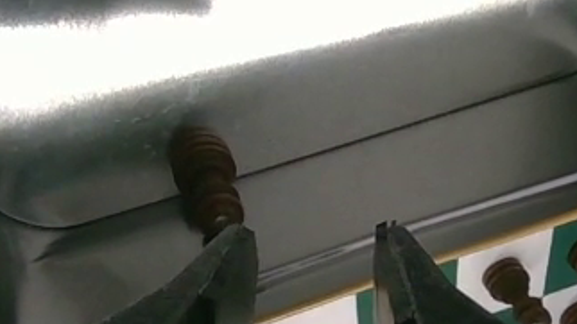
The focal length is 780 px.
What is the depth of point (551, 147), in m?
0.197
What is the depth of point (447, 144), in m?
0.207
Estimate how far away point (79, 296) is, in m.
0.173
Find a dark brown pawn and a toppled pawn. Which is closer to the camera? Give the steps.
Dark brown pawn: at (205, 167), depth ≈ 19.2 cm
Toppled pawn: at (504, 278), depth ≈ 27.1 cm
Comparison: 19.2 < 27.1
Answer: dark brown pawn
